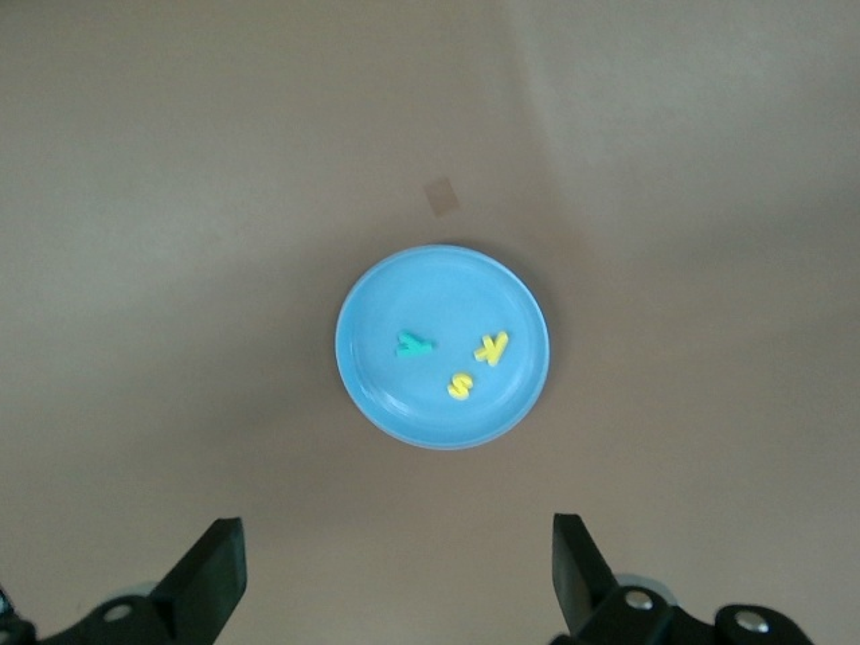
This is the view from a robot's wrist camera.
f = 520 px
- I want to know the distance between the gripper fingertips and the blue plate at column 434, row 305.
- 0.334 m
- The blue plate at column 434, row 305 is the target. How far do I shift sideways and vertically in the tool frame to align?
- 0.010 m to the right / 0.055 m up
